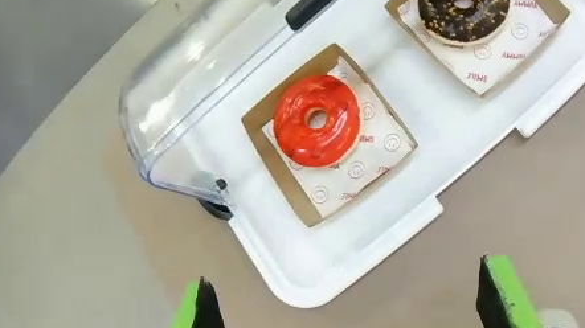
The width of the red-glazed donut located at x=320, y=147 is 8.8 cm.
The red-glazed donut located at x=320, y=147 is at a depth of 46.1 cm.
